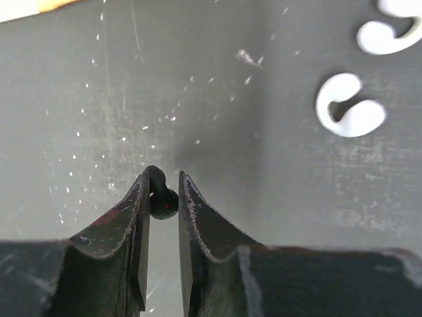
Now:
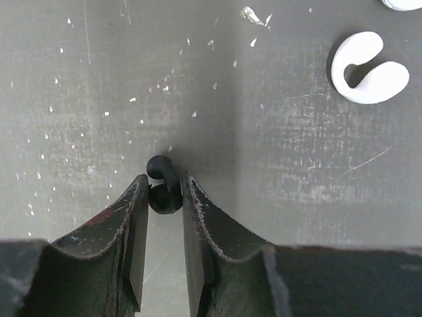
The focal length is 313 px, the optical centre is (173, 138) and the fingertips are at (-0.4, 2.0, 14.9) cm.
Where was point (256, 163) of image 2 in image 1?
[252, 187]
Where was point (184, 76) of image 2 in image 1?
[188, 109]
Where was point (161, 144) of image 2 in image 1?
[169, 166]
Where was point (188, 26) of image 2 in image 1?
[191, 66]
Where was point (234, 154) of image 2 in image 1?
[233, 178]
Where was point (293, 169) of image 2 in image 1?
[286, 193]
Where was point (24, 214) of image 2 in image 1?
[55, 222]
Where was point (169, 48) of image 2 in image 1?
[175, 84]
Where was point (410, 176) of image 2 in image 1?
[395, 203]
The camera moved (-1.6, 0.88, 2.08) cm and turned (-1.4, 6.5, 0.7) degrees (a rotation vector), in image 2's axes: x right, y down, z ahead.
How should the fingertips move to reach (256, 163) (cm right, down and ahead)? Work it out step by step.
Match in image 1: (252, 187)
Lens distortion: small
Corrected for the turn = (252, 187) rotated by (1.4, -6.5, -0.7) degrees = (215, 177)
Parallax in x = 215 − 256 = -41 px
Pixels from centre = 215 − 173 = 42 px
Depth = (focal length × move right − pixels from centre × move ahead) / parallax = (313 × (-1.6) − 42 × 2.08) / (-41) = (-500.8 − 87.36) / (-41) = -588.16 / (-41) = 14.3 cm
Right of the camera = (x − centre x) × depth / focal length = (256 − 173) × 14.3 / 313 = 3.8 cm
Down from the camera = (y − centre y) × depth / focal length = (163 − 138) × 14.3 / 313 = 1.1 cm
From the fingertips = (right, down, depth) − fingertips = (3.8, 1.1, 14.3) − (-0.4, 2.0, 14.9) = (4.2, -0.9, -0.6) cm
Would closing now pinch that exact spot? maybe
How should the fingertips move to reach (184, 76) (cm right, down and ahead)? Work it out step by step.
Match in image 1: (188, 109)
Lens distortion: small
Corrected for the turn = (188, 109) rotated by (1.4, -6.5, -0.7) degrees = (152, 101)
Parallax in x = 152 − 184 = -32 px
Pixels from centre = 152 − 173 = -21 px
Depth = (focal length × move right − pixels from centre × move ahead) / parallax = (313 × (-1.6) − (-21) × 2.08) / (-32) = (-500.8 − (-43.68)) / (-32) = -457.12 / (-32) = 14.3 cm
Right of the camera = (x − centre x) × depth / focal length = (184 − 173) × 14.3 / 313 = 0.5 cm
Down from the camera = (y − centre y) × depth / focal length = (76 − 138) × 14.3 / 313 = -2.8 cm
From the fingertips = (right, down, depth) − fingertips = (0.5, -2.8, 14.3) − (-0.4, 2.0, 14.9) = (0.9, -4.8, -0.6) cm
Would closing now pinch that exact spot? no
